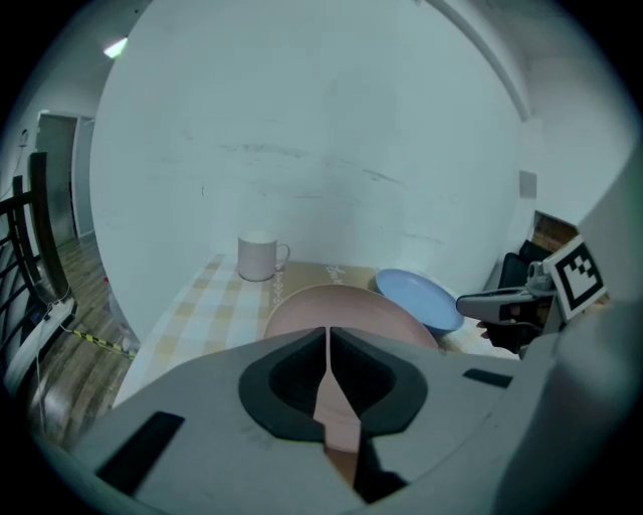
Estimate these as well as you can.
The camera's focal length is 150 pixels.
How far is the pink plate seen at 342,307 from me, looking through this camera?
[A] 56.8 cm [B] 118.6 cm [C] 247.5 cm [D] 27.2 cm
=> D
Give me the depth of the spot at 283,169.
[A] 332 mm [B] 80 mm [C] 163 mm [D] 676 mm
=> A
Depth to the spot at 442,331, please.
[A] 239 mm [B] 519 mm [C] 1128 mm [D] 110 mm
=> A
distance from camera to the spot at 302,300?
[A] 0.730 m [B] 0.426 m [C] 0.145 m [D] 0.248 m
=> D
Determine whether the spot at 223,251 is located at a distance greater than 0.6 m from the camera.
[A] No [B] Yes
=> A
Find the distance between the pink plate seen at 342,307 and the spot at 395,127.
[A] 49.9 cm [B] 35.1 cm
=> A
